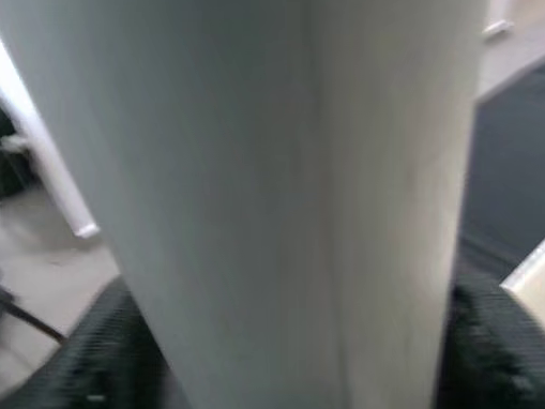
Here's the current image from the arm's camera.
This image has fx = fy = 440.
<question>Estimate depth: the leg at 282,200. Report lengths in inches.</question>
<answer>1.8 in.</answer>
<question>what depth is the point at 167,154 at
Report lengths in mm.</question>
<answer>45 mm.</answer>
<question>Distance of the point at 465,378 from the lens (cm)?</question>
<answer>6.6 cm.</answer>
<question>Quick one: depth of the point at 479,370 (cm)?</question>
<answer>6.4 cm.</answer>
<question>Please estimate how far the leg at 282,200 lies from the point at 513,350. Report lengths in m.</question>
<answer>0.041 m.</answer>
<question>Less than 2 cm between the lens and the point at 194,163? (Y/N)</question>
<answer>N.</answer>
